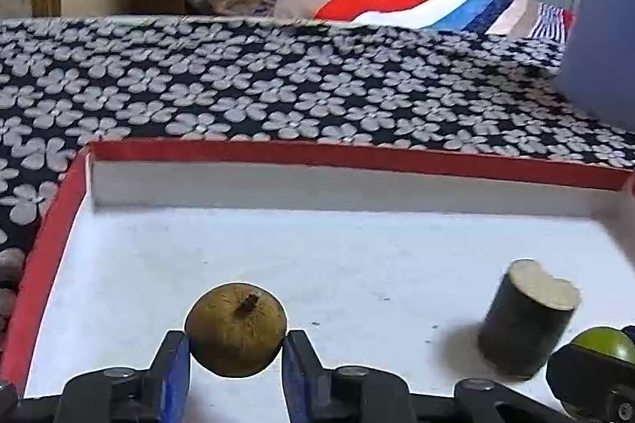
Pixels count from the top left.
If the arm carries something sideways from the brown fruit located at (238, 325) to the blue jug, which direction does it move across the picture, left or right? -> right
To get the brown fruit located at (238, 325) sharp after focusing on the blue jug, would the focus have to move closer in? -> yes
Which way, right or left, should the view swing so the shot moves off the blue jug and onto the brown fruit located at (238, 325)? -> left
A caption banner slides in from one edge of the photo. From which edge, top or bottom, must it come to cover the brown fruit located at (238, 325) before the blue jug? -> bottom
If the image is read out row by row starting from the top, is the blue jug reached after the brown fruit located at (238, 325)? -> no
